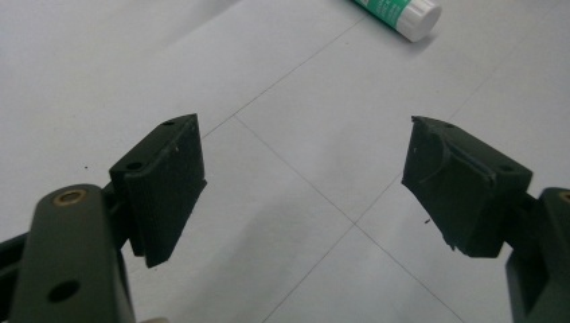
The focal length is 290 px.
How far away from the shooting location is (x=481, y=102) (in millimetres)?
173

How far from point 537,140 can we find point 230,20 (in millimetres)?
210

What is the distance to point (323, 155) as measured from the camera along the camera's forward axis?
16.0cm

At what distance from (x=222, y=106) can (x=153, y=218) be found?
0.114 m

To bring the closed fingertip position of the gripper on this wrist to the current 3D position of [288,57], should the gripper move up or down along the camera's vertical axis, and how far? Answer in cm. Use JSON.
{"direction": "up", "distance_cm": 6.6}

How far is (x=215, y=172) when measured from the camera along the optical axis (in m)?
0.157

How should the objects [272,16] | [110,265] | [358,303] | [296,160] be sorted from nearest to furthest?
[110,265], [358,303], [296,160], [272,16]

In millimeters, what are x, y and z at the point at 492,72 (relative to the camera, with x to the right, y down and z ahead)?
(132, -57, 184)

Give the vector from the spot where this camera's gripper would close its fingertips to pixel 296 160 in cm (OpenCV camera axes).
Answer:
(0.1, 0.4, 5.1)

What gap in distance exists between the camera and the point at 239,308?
12.5 centimetres

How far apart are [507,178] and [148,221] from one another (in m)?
0.090

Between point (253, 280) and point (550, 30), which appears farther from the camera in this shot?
point (550, 30)

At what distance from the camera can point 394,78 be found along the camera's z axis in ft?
0.605

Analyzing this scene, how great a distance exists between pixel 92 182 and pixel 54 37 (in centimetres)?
13.6

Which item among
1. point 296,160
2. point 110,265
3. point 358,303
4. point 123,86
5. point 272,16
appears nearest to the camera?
point 110,265

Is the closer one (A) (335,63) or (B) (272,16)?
(A) (335,63)

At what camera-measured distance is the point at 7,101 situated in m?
0.185

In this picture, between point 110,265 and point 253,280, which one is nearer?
point 110,265

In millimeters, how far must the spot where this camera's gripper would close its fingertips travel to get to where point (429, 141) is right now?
44

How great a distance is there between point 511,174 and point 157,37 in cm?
22.4

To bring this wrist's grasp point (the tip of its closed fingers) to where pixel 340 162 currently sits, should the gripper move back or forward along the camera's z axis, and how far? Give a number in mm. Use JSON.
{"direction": "forward", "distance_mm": 50}

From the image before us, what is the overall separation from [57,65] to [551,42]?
0.337m

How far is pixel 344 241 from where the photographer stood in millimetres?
138

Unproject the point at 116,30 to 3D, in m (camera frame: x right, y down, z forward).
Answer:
(-0.126, -0.098, 0.216)

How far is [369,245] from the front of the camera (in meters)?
0.136

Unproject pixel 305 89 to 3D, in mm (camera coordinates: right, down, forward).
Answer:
(13, -45, 183)

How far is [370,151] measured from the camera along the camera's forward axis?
0.527 feet
